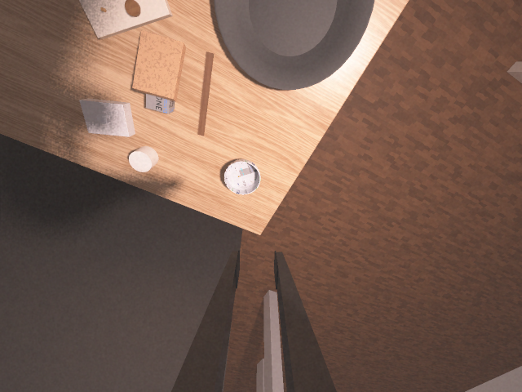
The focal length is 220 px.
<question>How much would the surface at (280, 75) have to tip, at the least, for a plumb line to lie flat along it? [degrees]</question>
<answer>approx. 66°</answer>
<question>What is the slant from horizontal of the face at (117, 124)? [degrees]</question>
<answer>approx. 0°</answer>
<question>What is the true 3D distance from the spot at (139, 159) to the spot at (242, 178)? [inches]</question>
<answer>approx. 8.4 in</answer>
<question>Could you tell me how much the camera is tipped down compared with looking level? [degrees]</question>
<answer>approx. 60°</answer>
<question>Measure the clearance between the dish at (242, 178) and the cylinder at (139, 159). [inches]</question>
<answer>approx. 5.8 in</answer>
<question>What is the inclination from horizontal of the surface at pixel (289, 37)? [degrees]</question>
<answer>approx. 0°</answer>
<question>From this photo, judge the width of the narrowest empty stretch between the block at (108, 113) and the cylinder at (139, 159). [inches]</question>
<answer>approx. 1.1 in</answer>
